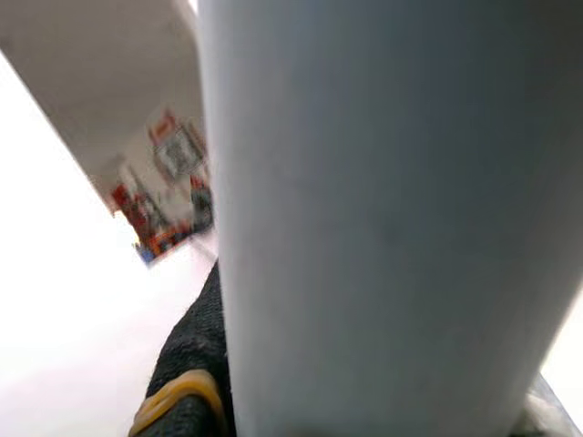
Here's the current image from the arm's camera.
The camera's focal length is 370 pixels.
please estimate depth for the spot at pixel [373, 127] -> 2.0 inches
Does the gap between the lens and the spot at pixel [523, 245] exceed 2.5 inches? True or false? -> false
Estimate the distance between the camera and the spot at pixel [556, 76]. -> 1.6 inches
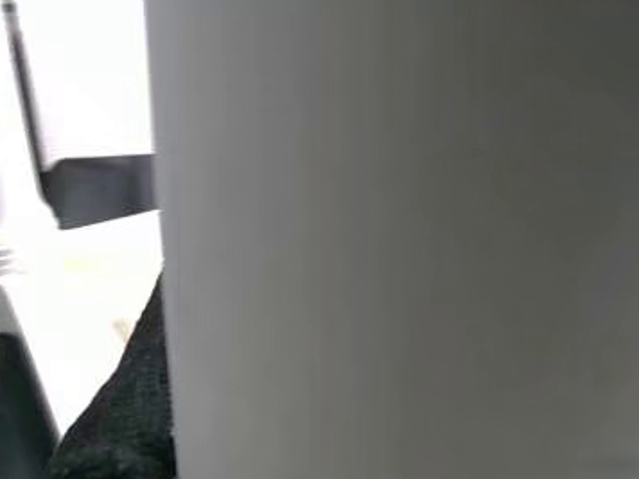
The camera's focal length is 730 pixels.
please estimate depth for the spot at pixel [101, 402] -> 2.9 inches
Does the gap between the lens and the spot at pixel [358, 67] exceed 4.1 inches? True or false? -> false
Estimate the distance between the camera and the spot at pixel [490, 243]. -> 2.1 inches
